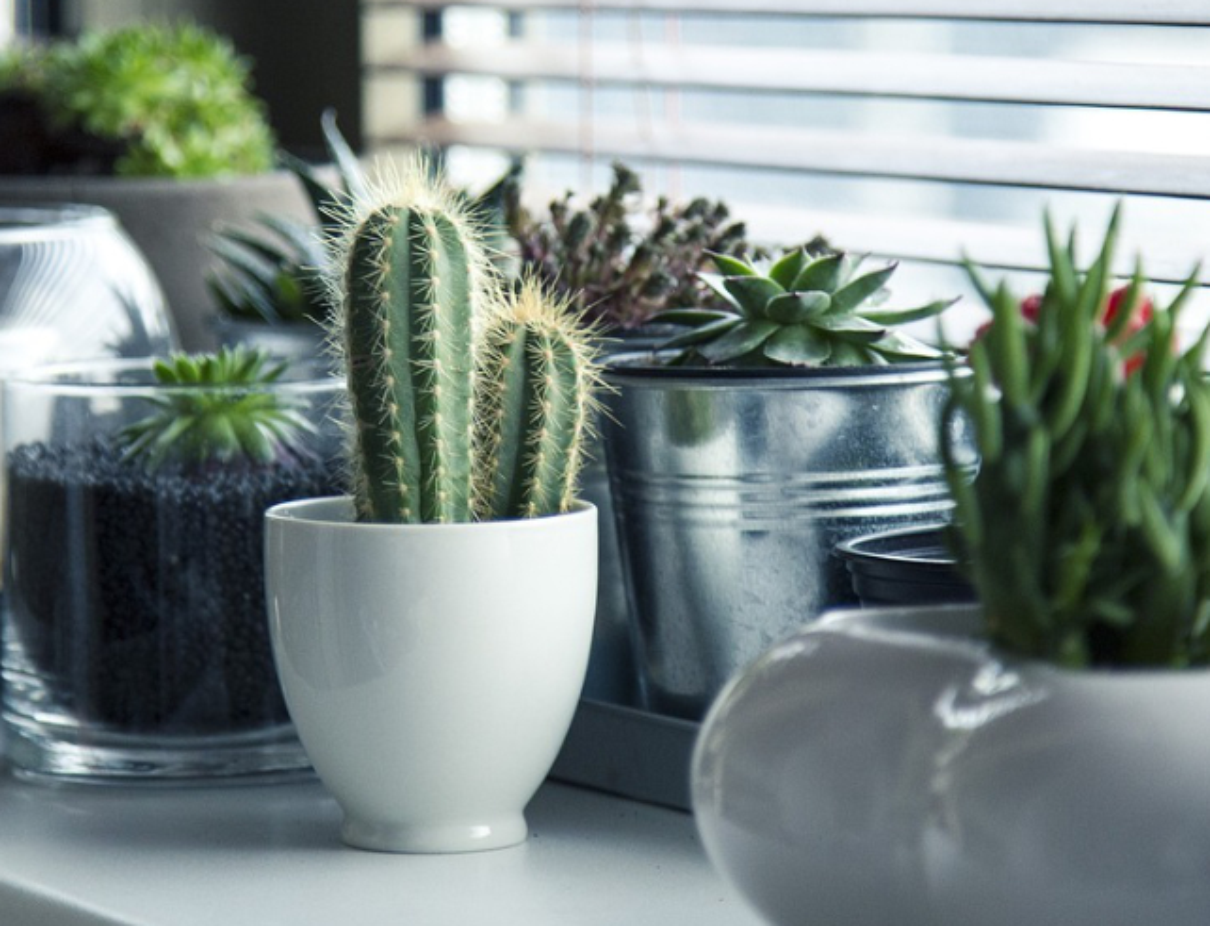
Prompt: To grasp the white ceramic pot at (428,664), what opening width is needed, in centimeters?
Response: 8.9

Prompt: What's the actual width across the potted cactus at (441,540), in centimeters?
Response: 9.2

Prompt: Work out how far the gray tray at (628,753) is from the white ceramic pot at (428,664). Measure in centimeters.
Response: 10.4

